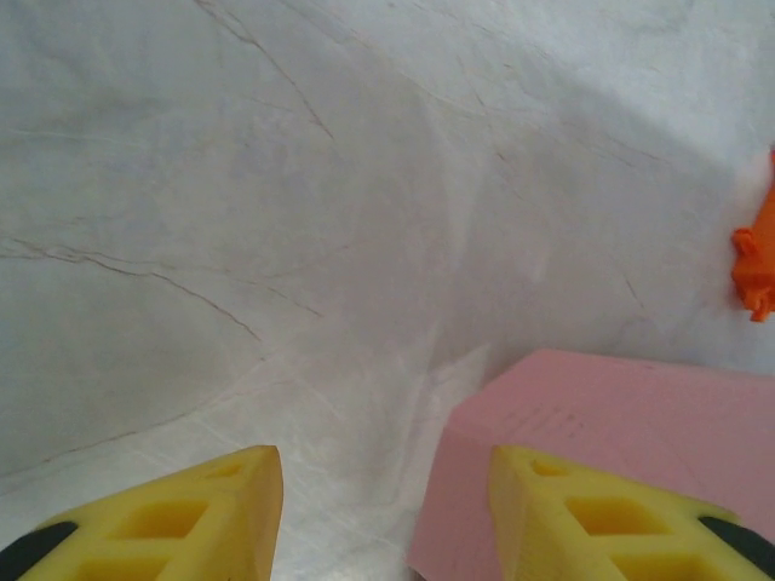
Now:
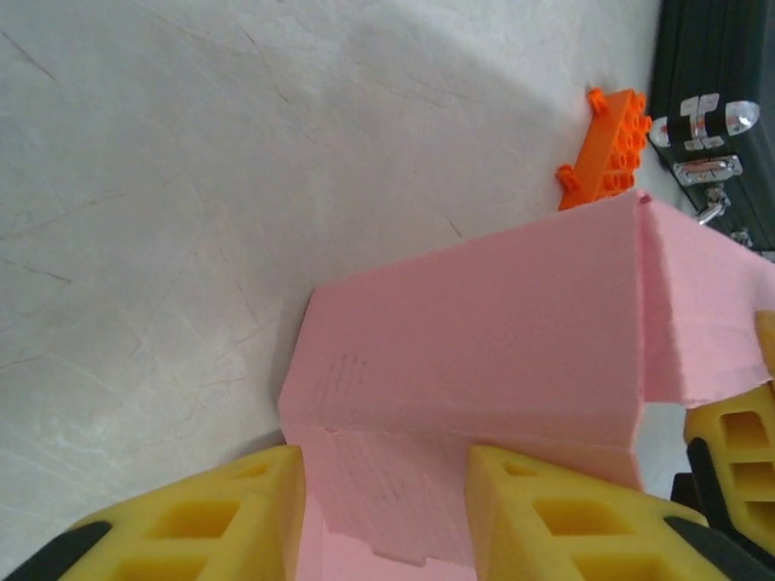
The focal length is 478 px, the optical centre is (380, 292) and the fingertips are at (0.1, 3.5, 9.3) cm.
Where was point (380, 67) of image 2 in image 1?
[583, 127]
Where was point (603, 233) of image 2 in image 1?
out of view
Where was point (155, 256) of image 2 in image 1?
[385, 298]
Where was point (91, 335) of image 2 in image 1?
[330, 366]
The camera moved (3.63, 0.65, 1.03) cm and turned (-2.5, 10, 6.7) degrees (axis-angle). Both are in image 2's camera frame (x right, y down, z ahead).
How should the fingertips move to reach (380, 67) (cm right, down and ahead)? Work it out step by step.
In image 1: (583, 127)
Lens distortion: small
Without the rotation = (583, 127) rotated by (2.5, -10, -6.7) degrees = (473, 96)
Parallax in x = 473 - 380 = 93 px
Pixels from centre = 473 - 380 = 93 px
Depth = (focal length × move right - pixels from centre × move ahead) / parallax = (478 × 3.63 - 93 × 1.03) / 93 = (1735.14 - 95.79) / 93 = 1639.35 / 93 = 17.6 cm
Right of the camera = (x - centre x) × depth / focal length = (380 - 380) × 17.6 / 478 = 0.0 cm
Down from the camera = (y - centre y) × depth / focal length = (67 - 292) × 17.6 / 478 = -8.3 cm
From the fingertips = (right, down, depth) - fingertips = (0.0, -8.3, 17.6) - (0.1, 3.5, 9.3) = (-0.1, -11.8, 8.3) cm
Between the fingers? no
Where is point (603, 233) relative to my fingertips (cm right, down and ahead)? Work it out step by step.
In image 1: out of view, so can't triangulate
Depth ≈ 9.0 cm
Right of the camera = (x - centre x) × depth / focal length = (603 - 380) × 9.0 / 478 = 4.2 cm
Down from the camera = (y - centre y) × depth / focal length = (233 - 292) × 9.0 / 478 = -1.1 cm
From the fingertips = (right, down, depth) - fingertips = (4.2, -1.1, 9.0) - (0.1, 3.5, 9.3) = (4.1, -4.6, -0.3) cm
Between the fingers? no
